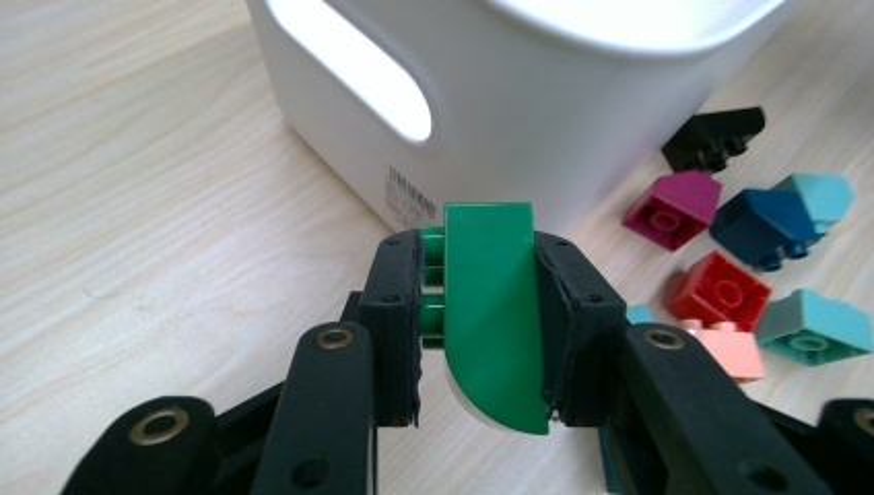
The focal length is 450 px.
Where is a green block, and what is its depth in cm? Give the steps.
Position in the image: (493, 345)
Edge pixels: (482, 204), (499, 424)
Apparent size = √((499 - 482)² + (424 - 204)²) = 221 px
True size ≈ 4.8 cm
Depth = focal length × true size / apparent size = 450 × 4.8 / 221 = 9.8 cm
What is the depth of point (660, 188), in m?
0.22
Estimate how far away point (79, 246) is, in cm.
20.4
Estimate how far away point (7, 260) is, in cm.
19.7
